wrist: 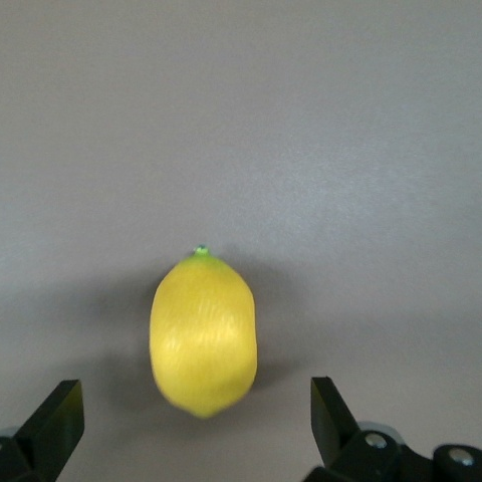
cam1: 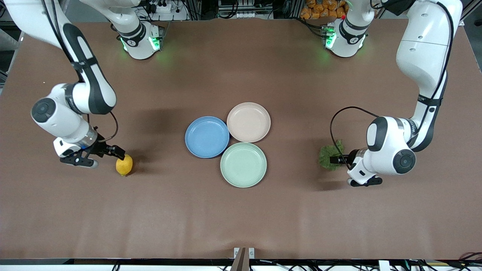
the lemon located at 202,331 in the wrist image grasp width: 5.8 cm
